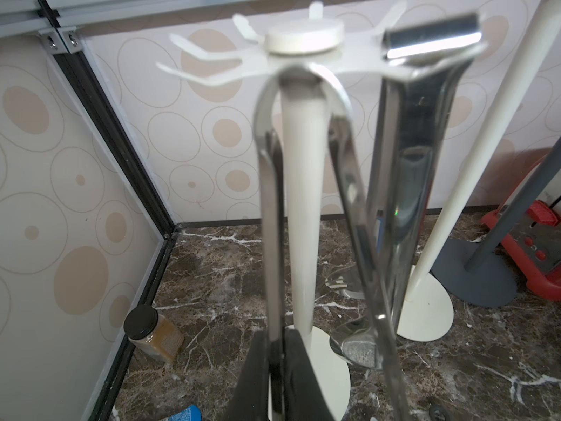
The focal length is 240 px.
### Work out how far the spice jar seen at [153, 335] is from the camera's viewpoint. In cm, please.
33.2 cm.

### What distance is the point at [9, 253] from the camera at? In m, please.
0.290 m.

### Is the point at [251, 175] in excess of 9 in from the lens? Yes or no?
Yes.

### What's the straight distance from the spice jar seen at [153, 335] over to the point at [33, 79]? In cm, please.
38.2 cm.

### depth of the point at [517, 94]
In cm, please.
20.1 cm.

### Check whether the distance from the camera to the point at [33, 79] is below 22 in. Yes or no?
Yes.

